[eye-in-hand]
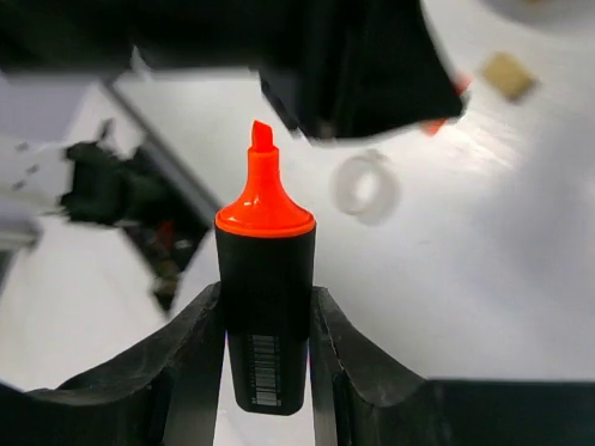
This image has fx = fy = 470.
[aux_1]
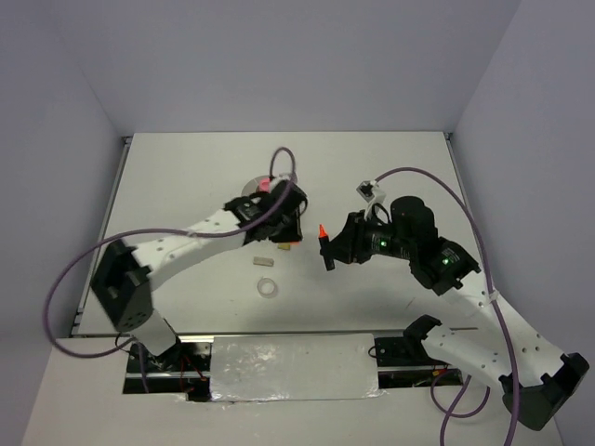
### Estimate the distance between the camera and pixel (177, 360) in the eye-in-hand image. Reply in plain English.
From where the picture was taken, pixel (177, 360) in the eye-in-hand image is about 0.085 metres away.

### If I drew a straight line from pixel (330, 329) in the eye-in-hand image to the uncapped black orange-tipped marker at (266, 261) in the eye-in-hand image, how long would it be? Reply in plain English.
The distance separating pixel (330, 329) in the eye-in-hand image and the uncapped black orange-tipped marker at (266, 261) in the eye-in-hand image is roughly 0.031 metres.

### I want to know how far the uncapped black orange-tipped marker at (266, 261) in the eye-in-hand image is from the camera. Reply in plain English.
The z-distance from the camera to the uncapped black orange-tipped marker at (266, 261) in the eye-in-hand image is 0.126 metres.

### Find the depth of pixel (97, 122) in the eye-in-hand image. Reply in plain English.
The camera depth at pixel (97, 122) in the eye-in-hand image is 0.724 metres.

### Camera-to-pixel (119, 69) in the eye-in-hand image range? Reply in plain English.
The camera depth at pixel (119, 69) in the eye-in-hand image is 0.155 metres.

